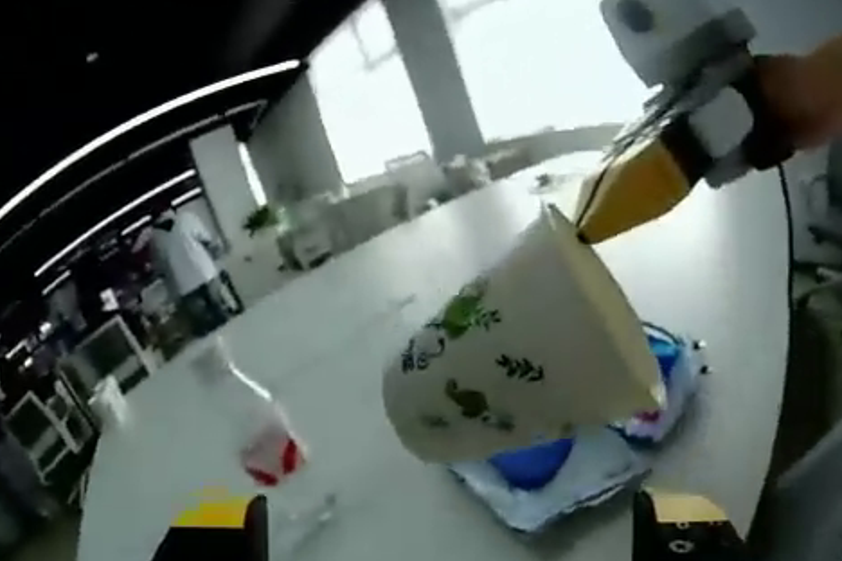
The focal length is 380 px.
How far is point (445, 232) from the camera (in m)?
1.02
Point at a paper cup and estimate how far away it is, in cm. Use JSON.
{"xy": [538, 355], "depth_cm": 9.7}
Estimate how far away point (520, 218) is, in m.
0.93
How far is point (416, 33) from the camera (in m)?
2.48
